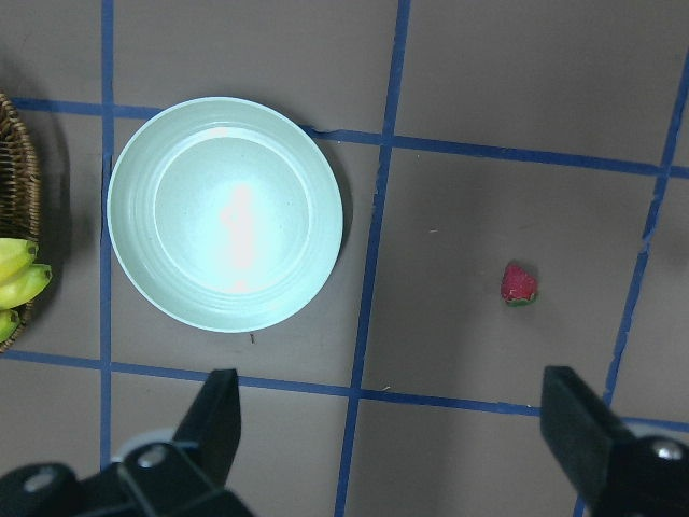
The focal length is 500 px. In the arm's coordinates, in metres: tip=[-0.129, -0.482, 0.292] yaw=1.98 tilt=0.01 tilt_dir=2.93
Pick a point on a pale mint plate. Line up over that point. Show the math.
Pale mint plate: pixel (226, 204)
Going straight down, the gripper lands at: (372, 234)
Gap right in the image: about -0.127 m
Gap up in the image: about 0.030 m
Image right, in the arm's axes = (cos(yaw), sin(yaw)) = (cos(1.98), sin(1.98)) = (-0.398, 0.917)
Image up, in the arm's axes = (-sin(yaw), cos(yaw)) = (-0.917, -0.398)
Move = gap right * image right + gap up * image up = -0.127 * (-0.398, 0.917) + 0.030 * (-0.917, -0.398) = (0.023, -0.128) m
Target = tip + move = (-0.129, -0.482) + (0.023, -0.128) = (-0.106, -0.610) m
Distance to move = sqrt(0.023^2 + (-0.128)^2) = 0.130 m
Lined up to begin with (within 0.02 m)? 0.130 >= 0.02, so no
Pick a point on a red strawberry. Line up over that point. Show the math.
Red strawberry: pixel (520, 285)
Going straight down, the gripper lands at: (372, 234)
Gap right in the image: about 0.126 m
Gap up in the image: about -0.042 m
Image right, in the arm's axes = (cos(yaw), sin(yaw)) = (cos(1.98), sin(1.98)) = (-0.398, 0.917)
Image up, in the arm's axes = (-sin(yaw), cos(yaw)) = (-0.917, -0.398)
Move = gap right * image right + gap up * image up = 0.126 * (-0.398, 0.917) + (-0.042) * (-0.917, -0.398) = (-0.012, 0.132) m
Target = tip + move = (-0.129, -0.482) + (-0.012, 0.132) = (-0.141, -0.350) m
Distance to move = sqrt((-0.012)^2 + 0.132^2) = 0.133 m
Lined up to begin with (within 0.02 m)? 0.133 >= 0.02, so no
